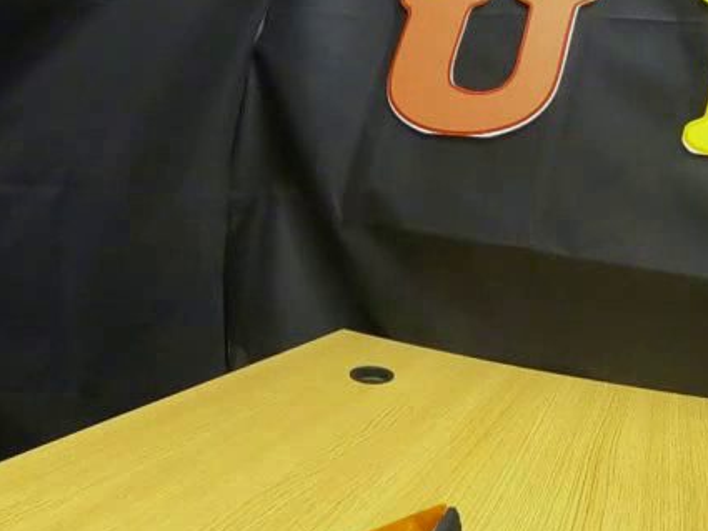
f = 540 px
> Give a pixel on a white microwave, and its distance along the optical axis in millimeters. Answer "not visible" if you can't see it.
not visible
> What's the camera depth reading for the wooden desk at (543, 471)? In millimeters, please. Roughly is fine. Answer "not visible" if you can't see it.
About 369 millimeters.
